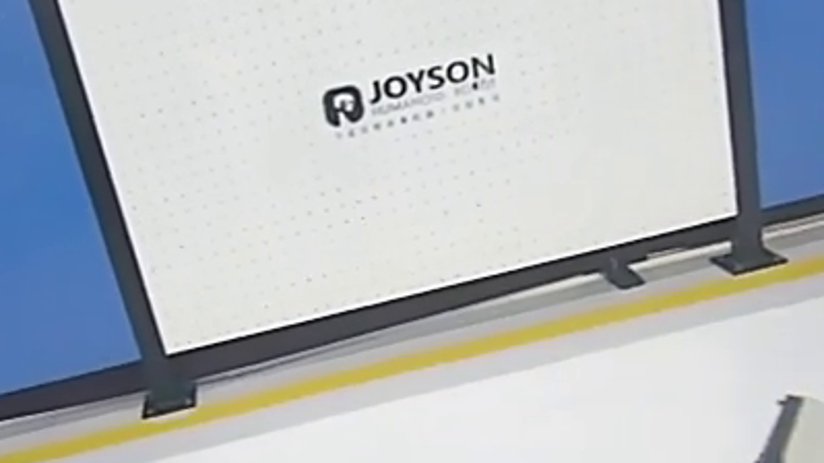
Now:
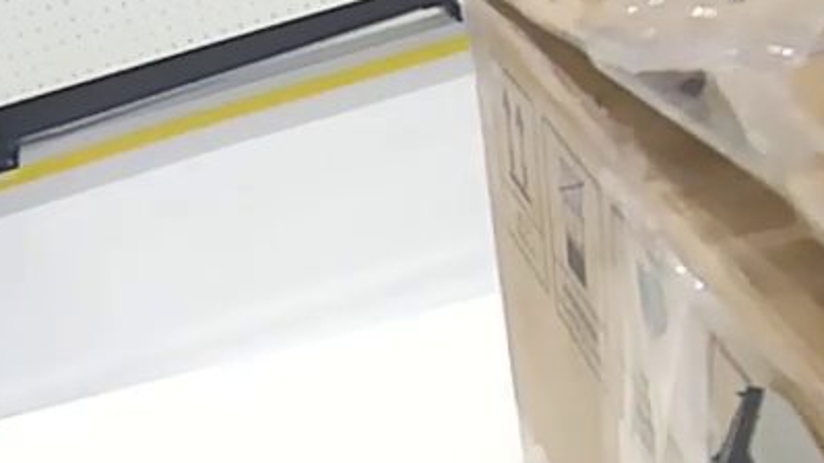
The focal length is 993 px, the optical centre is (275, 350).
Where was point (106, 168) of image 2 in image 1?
[277, 414]
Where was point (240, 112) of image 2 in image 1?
[407, 368]
